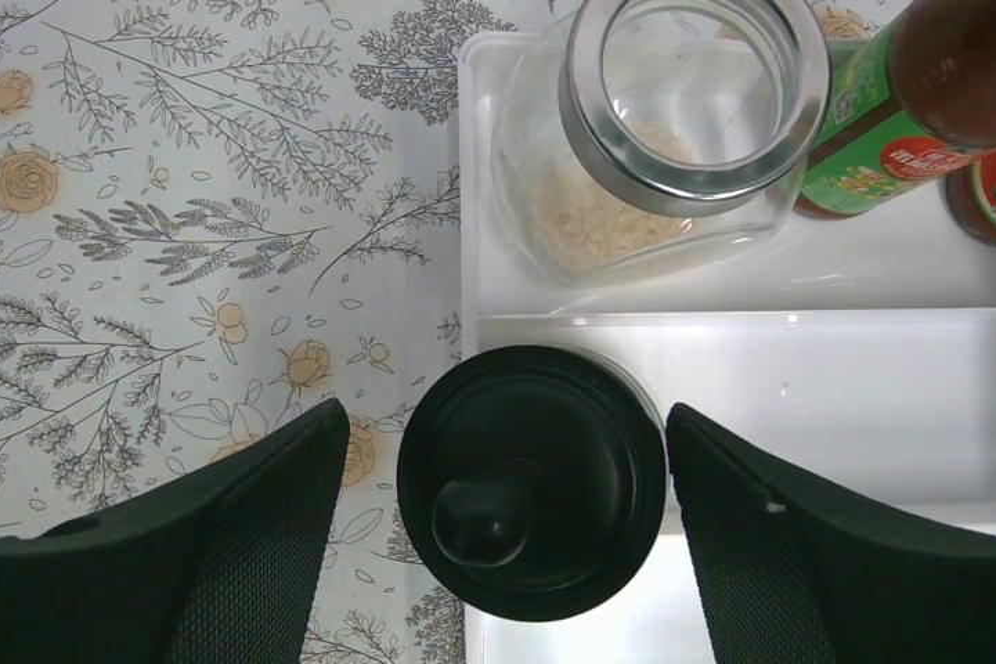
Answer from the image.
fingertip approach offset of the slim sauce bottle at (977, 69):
2.7in.
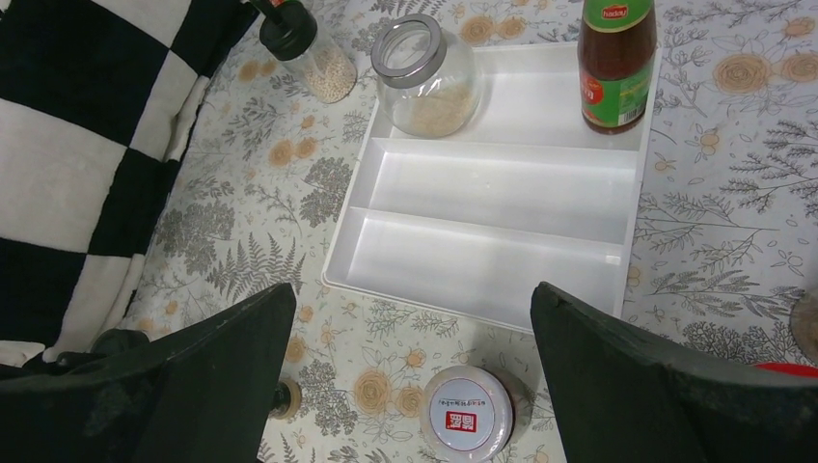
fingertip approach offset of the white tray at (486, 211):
7.8in.
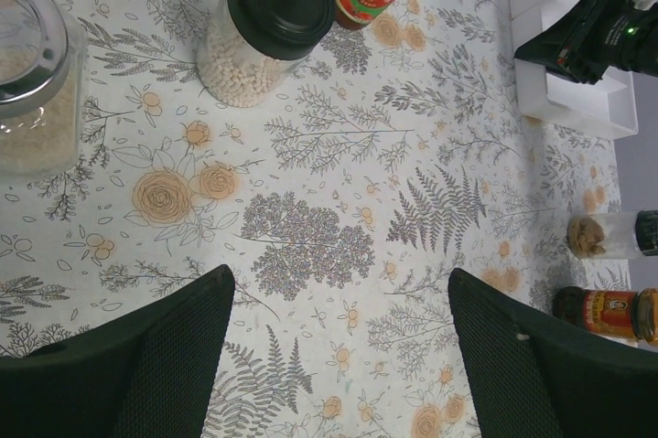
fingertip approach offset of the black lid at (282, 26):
6.0in.
